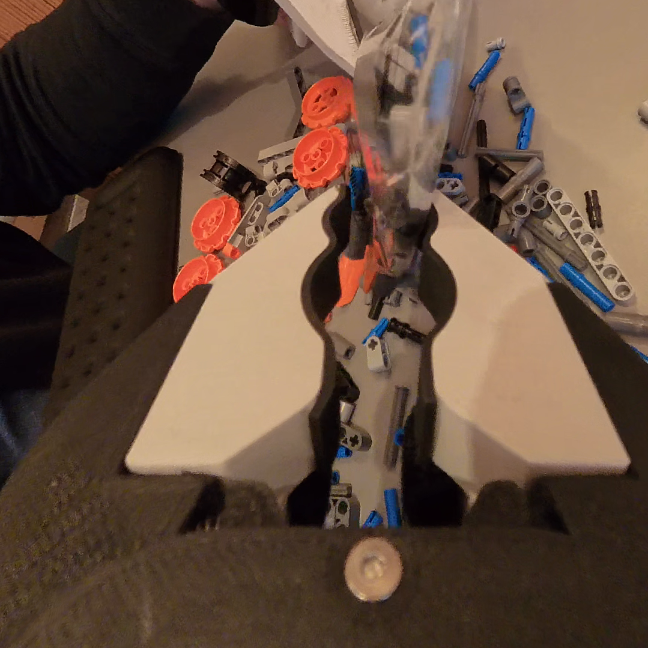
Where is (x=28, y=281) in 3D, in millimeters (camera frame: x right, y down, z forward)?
(-212, -38, 384)

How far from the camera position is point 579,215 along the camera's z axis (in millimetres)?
180

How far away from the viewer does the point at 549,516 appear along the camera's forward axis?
64 millimetres

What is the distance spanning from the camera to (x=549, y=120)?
7.89 inches

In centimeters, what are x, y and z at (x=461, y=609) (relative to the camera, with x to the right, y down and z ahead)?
(1.4, 2.6, 5.1)

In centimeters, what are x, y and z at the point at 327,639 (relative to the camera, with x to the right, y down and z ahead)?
(0.1, 2.8, 5.1)

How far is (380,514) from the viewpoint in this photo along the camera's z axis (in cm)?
20.6

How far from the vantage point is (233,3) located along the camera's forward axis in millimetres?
186

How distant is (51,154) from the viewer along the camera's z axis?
0.390m

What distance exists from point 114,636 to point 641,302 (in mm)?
176

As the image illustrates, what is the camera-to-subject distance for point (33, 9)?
601mm

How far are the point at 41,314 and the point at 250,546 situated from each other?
1.272 ft

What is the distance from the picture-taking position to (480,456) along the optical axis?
70mm

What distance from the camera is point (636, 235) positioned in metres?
0.168
